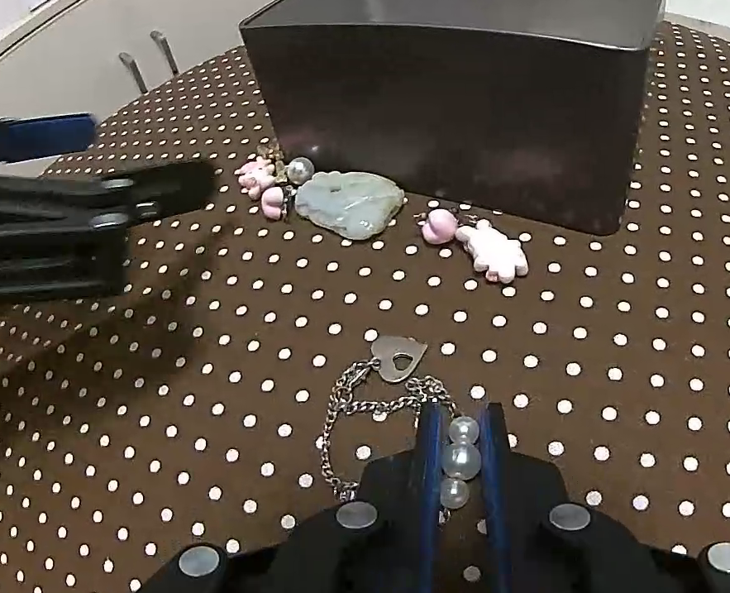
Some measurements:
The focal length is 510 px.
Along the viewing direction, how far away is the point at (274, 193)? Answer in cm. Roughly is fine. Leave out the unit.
19

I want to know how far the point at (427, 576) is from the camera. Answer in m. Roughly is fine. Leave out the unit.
0.07

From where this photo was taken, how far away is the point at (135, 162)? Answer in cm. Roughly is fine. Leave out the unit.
26

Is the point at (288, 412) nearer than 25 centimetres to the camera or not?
Yes

